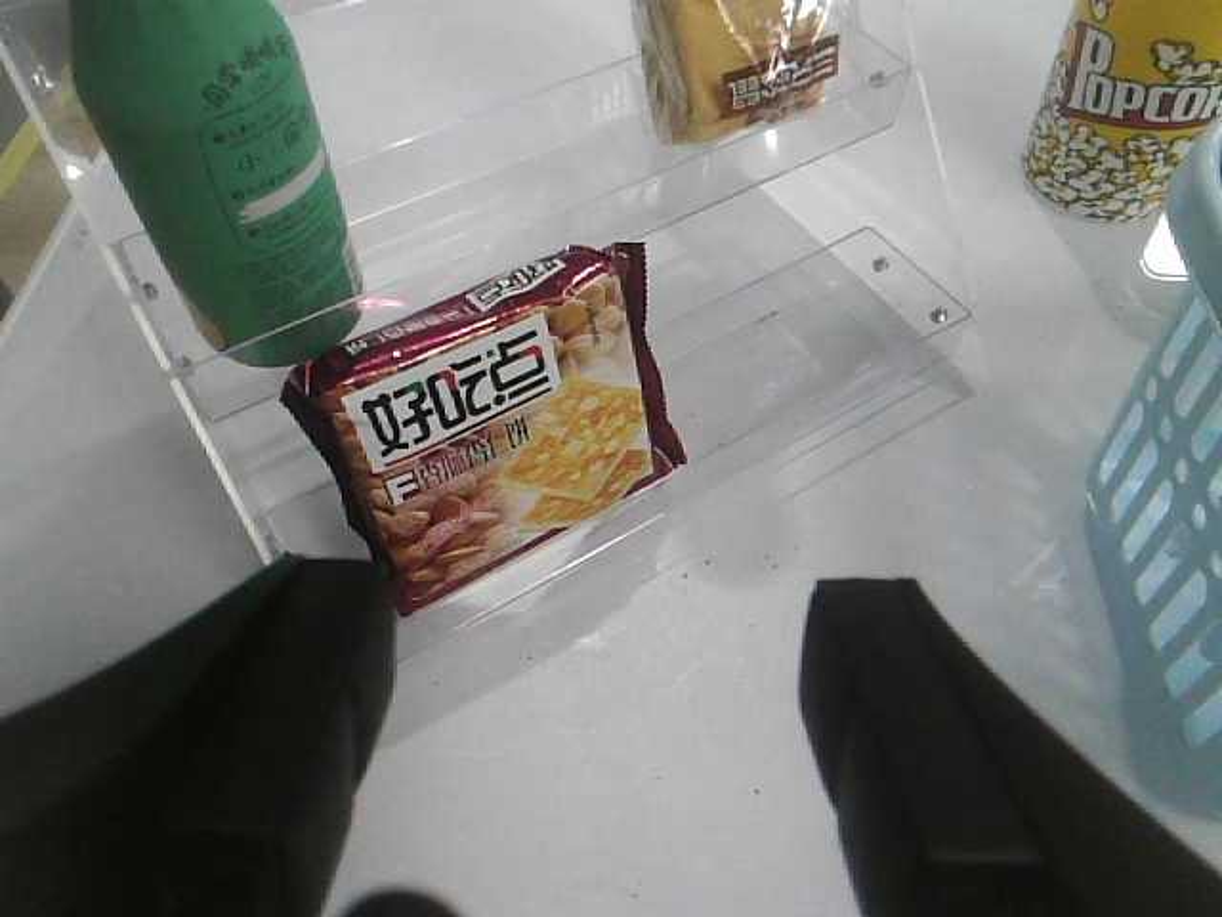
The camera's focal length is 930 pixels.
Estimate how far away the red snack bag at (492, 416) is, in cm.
36.3
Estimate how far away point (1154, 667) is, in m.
0.371
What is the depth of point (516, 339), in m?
0.344
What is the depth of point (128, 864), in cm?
7.0
